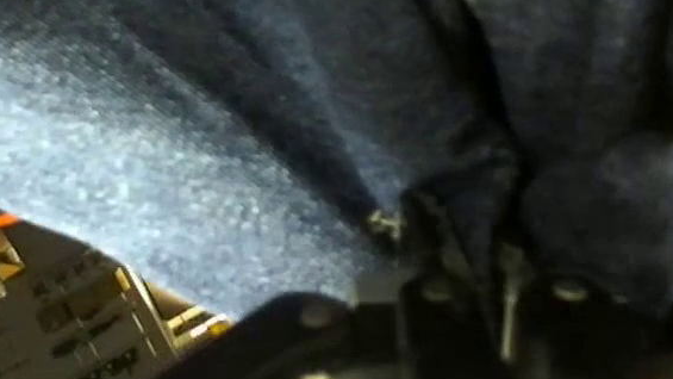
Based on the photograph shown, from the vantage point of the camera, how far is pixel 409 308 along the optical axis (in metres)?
0.125

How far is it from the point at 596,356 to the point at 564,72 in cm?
4.9

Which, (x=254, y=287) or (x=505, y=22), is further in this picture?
(x=254, y=287)

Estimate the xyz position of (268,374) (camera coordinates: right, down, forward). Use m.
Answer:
(-0.008, 0.023, 0.109)

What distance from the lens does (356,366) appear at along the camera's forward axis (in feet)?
0.404

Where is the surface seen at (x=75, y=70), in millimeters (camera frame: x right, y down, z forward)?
(-46, -21, 152)

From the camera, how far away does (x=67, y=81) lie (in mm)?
151

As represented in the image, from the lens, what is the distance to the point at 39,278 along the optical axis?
5325mm

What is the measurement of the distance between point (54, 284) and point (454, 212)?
5.508 metres

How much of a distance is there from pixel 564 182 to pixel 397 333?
4.0 centimetres

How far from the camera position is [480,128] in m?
0.149

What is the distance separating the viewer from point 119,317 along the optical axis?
17.764ft

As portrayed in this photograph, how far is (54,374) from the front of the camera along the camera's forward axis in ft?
17.545

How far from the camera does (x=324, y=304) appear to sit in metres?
0.123

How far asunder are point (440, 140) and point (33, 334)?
5.576m

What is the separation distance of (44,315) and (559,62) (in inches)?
219.19

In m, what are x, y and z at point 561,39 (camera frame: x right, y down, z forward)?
(0.034, -0.023, 0.135)

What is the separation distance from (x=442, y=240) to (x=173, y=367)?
0.055 m

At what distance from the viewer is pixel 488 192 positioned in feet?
0.489
